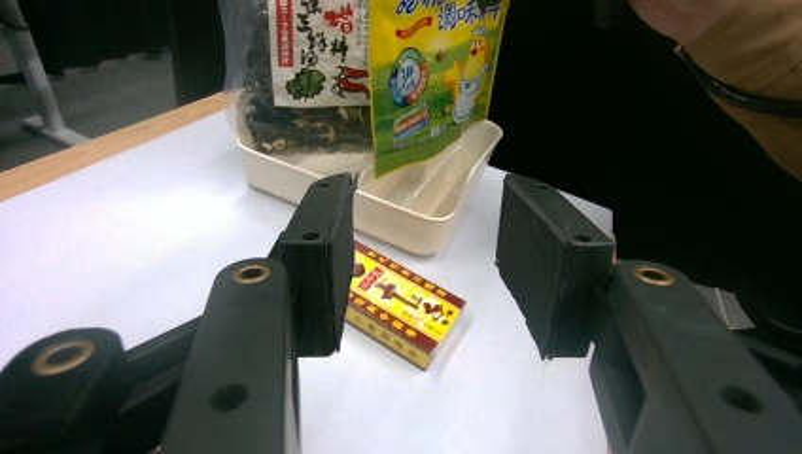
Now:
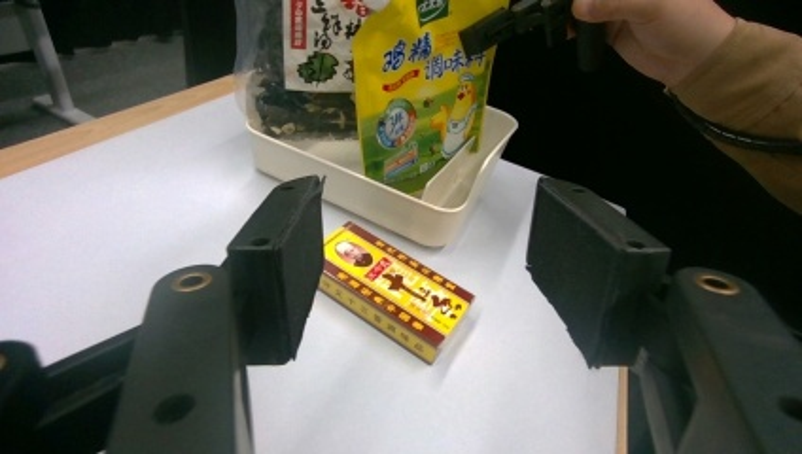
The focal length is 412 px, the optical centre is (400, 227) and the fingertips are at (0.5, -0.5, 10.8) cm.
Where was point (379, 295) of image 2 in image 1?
[373, 305]
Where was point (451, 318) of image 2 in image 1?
[443, 324]
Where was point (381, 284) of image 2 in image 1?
[373, 294]
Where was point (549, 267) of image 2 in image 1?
[513, 262]
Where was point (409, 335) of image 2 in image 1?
[403, 343]
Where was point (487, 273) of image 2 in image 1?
[476, 278]
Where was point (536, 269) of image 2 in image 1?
[503, 265]
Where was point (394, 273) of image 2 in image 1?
[386, 282]
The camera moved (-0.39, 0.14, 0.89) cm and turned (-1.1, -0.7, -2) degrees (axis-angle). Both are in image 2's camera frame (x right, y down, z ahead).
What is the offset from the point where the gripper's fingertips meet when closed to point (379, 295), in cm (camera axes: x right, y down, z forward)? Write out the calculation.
In image 1: (373, 305)
Lens distortion: small
Without the rotation = (373, 305) rotated by (1.1, 0.7, 2) degrees = (376, 296)
Parallax in x = 376 − 379 = -3 px, too small to triangulate
Estimated depth ≈ 28.9 cm
Right of the camera = (x − centre x) × depth / focal length = (379 − 400) × 28.9 / 412 = -1.5 cm
Down from the camera = (y − centre y) × depth / focal length = (295 − 227) × 28.9 / 412 = 4.8 cm
Offset = (right, down, depth) − fingertips = (-1.5, 4.8, 28.9) − (0.5, -0.5, 10.8) = (-2.0, 5.3, 18.1) cm
Would closing now pinch that exact spot? no
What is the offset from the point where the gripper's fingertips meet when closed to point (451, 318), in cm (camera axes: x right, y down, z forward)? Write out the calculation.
In image 1: (443, 324)
Lens distortion: small
Without the rotation = (443, 324) rotated by (1.1, 0.7, 2) degrees = (445, 317)
Parallax in x = 445 − 451 = -6 px, too small to triangulate
Estimated depth ≈ 28.5 cm
Right of the camera = (x − centre x) × depth / focal length = (451 − 400) × 28.5 / 412 = 3.5 cm
Down from the camera = (y − centre y) × depth / focal length = (318 − 227) × 28.5 / 412 = 6.3 cm
Offset = (right, down, depth) − fingertips = (3.5, 6.3, 28.5) − (0.5, -0.5, 10.8) = (3.0, 6.8, 17.7) cm
Would closing now pinch that exact spot? no
